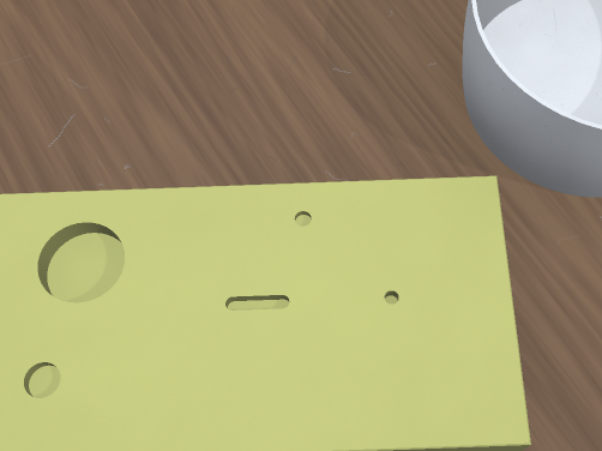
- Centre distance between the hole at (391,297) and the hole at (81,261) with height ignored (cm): 11.8
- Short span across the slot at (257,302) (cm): 0.5
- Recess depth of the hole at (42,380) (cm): 0.4
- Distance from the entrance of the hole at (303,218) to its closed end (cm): 0.3
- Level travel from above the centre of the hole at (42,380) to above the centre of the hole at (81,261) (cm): 4.6
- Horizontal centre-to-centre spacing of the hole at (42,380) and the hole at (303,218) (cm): 11.1
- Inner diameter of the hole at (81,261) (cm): 3.3
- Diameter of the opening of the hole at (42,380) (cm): 1.3
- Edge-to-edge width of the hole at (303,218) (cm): 0.6
